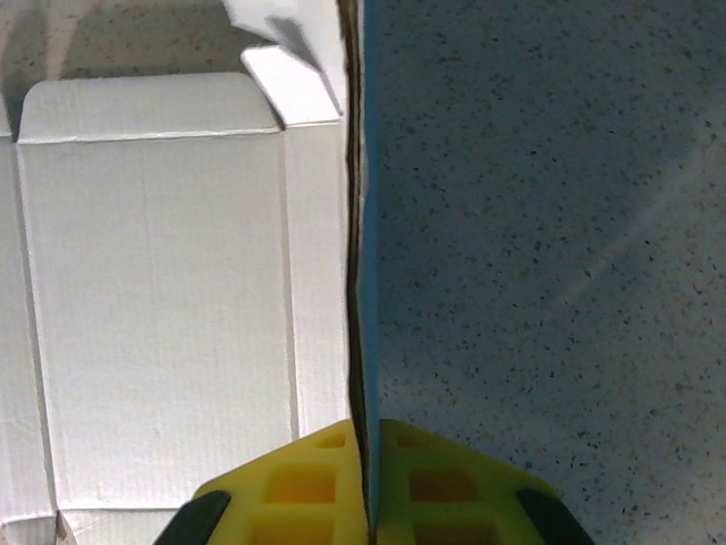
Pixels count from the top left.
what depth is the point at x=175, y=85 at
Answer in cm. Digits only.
21.7
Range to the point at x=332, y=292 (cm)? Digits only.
22.2
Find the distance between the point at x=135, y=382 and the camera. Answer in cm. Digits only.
22.8
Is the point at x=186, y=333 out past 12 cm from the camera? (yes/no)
yes
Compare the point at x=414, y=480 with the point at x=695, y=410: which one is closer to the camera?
point at x=414, y=480
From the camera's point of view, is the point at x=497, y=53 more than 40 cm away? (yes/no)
no
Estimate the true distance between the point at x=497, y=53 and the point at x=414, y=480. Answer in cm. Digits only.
20.5
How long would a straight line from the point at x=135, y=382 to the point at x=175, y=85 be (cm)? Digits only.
15.1
